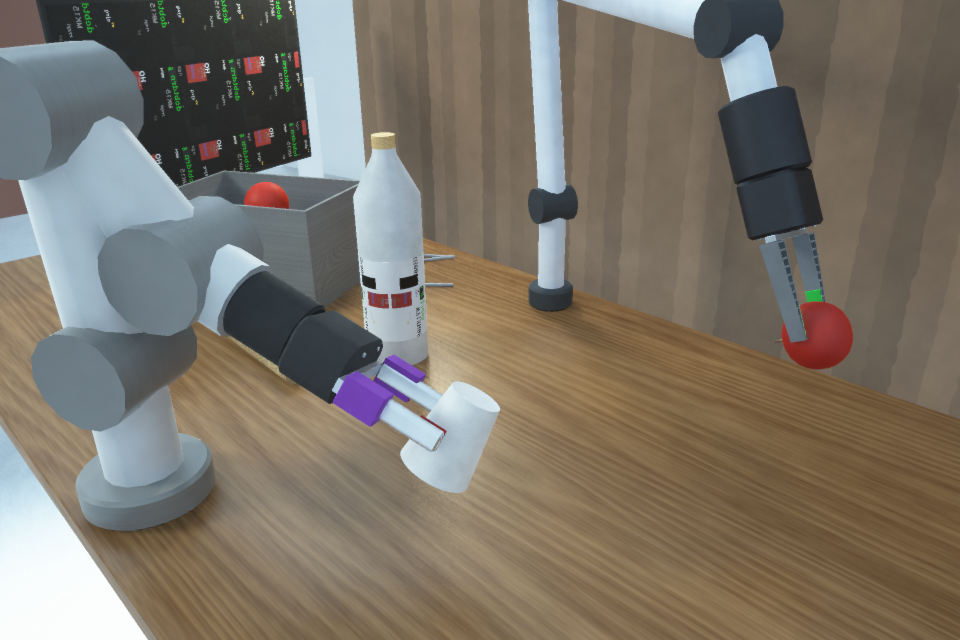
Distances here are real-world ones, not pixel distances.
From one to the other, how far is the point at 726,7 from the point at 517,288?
0.687m

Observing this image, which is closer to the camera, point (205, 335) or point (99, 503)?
point (99, 503)

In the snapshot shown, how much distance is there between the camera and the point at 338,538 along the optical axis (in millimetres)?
726

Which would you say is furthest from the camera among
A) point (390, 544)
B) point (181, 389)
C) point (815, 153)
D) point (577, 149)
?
point (577, 149)

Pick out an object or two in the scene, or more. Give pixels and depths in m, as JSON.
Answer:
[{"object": "cup", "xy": [459, 440], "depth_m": 0.632}]

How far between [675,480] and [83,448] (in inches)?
26.48

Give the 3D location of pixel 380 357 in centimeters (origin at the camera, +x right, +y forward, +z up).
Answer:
(-13.8, 104.4, -5.2)

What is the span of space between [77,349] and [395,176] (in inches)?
17.11

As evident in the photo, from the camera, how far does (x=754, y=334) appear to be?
1304 mm

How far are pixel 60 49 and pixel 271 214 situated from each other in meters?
0.560

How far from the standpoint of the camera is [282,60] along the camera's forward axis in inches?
65.52

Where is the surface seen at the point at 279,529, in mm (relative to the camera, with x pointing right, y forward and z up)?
(-197, 739, -205)

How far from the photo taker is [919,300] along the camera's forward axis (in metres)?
1.091

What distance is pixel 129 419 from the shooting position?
71.9 centimetres

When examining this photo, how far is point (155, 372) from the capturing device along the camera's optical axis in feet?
2.332

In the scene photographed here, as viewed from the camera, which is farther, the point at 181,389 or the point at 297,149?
the point at 297,149

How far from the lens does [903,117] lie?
1036 millimetres

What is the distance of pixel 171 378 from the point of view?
74.6 centimetres
